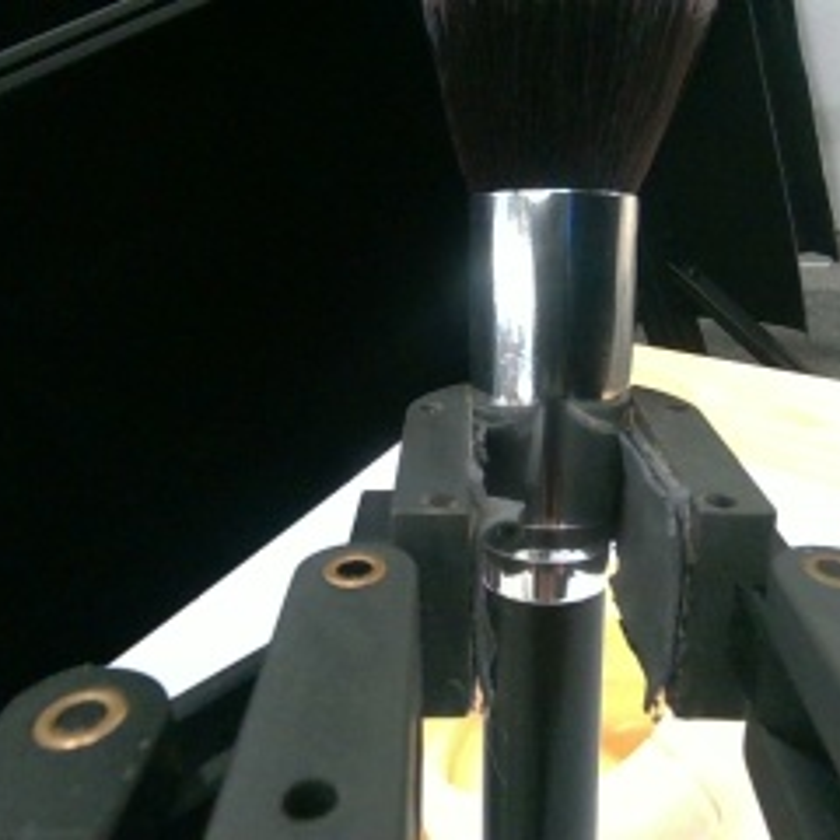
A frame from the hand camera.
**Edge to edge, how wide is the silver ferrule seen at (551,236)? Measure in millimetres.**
Approximately 20 mm

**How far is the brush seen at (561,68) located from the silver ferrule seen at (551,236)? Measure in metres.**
Approximately 0.018 m

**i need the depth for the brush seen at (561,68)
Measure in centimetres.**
Approximately 8.3 cm

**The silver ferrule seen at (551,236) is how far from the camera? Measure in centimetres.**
Approximately 9.0 cm

